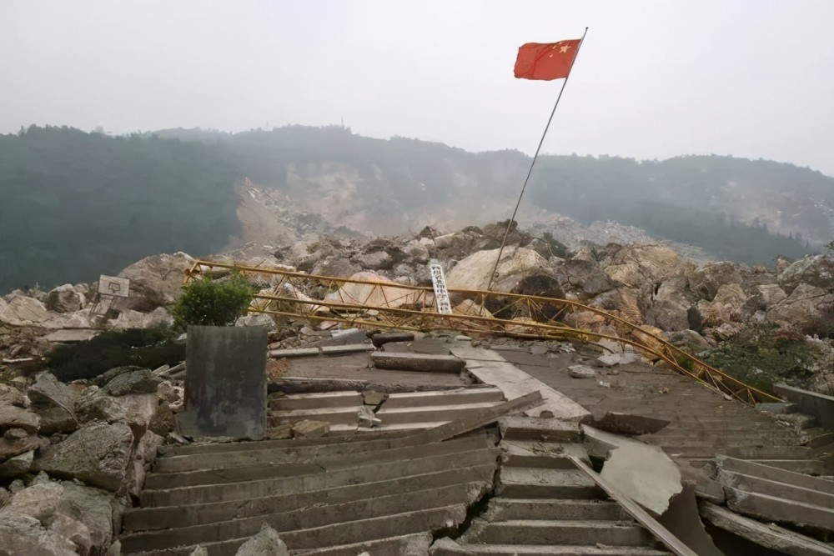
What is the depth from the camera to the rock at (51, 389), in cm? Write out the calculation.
Edge pixels: (27, 390), (75, 401)
Actual size parallel to the image plane ≈ 37.3 cm
Apparent size = √((75 - 27)² + (401 - 390)²) = 49 px
Focal length ≈ 450 px
Distance from the camera = focal length × actual size / apparent size = 450 × 37.3 / 49 = 342.6 cm
